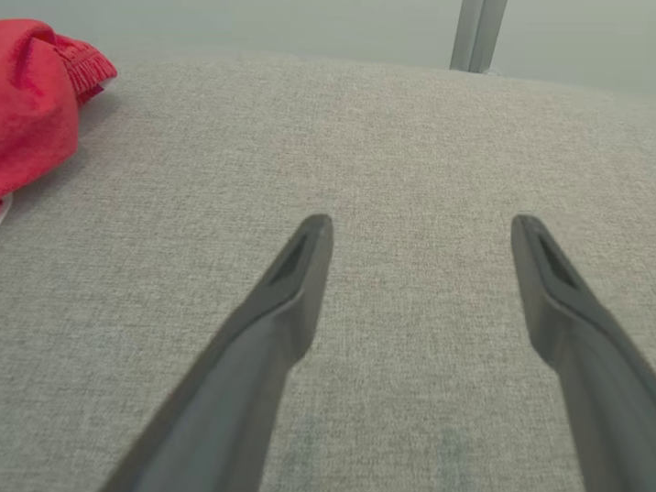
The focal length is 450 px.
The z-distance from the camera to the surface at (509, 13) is 0.620 metres.
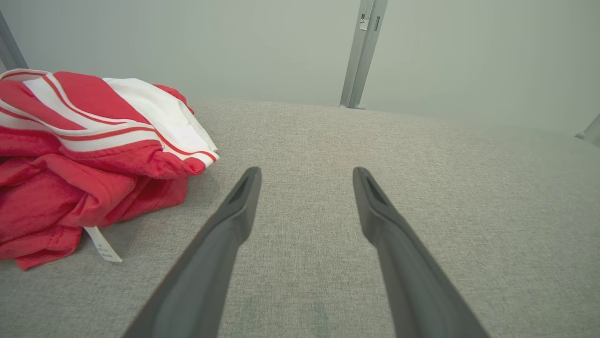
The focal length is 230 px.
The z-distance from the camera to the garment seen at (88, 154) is 0.159 metres.
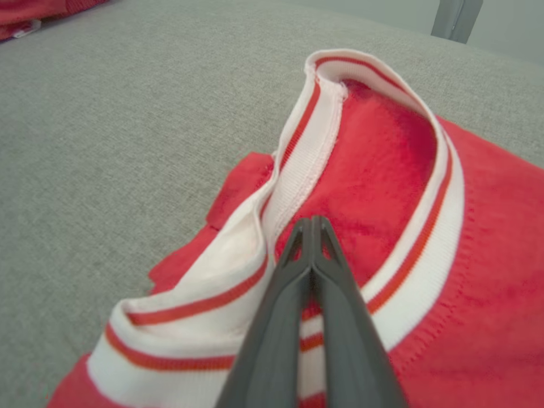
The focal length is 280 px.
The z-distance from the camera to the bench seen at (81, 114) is 0.190 metres.
